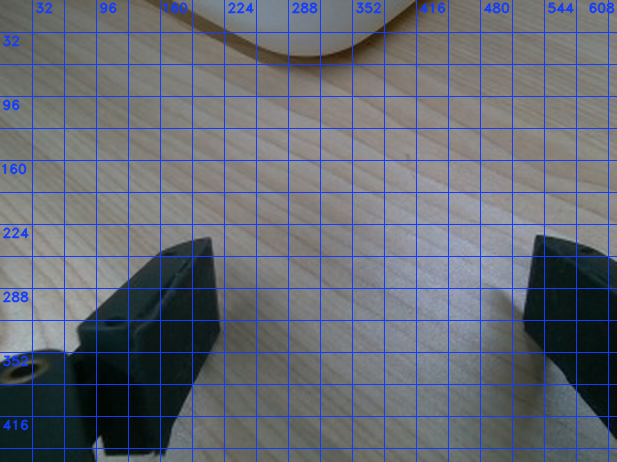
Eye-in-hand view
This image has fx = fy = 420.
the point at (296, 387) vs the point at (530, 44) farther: point at (530, 44)
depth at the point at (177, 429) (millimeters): 91
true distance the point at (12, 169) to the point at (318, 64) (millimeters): 102
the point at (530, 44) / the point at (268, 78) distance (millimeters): 97
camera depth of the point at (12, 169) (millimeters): 130
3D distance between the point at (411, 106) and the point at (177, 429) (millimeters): 113
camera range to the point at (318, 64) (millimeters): 148
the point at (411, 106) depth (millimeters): 136
